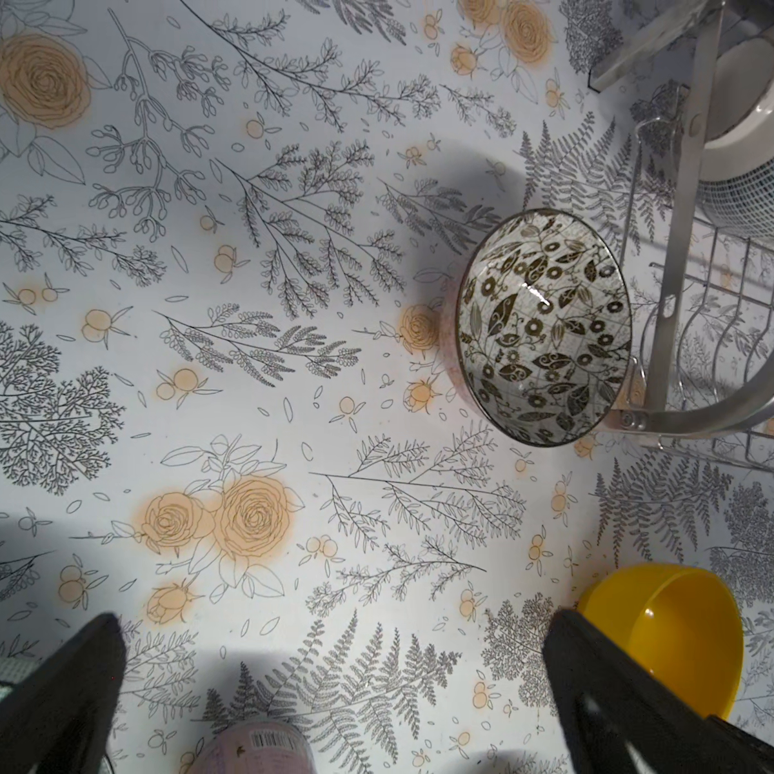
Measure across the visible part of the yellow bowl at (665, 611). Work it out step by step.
Physical span ≈ 10.0 cm
Edges: (619, 570), (740, 673)
Span in pixels = sqrt((740 - 619)^2 + (673 - 570)^2) = 159 px
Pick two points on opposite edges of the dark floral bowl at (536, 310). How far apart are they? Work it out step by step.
Physical span ≈ 10.9 cm
Edges: (469, 264), (619, 390)
Span in pixels = sqrt((619 - 469)^2 + (390 - 264)^2) = 196 px
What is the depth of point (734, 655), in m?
0.289
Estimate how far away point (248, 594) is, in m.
0.236
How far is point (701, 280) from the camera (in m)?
0.341
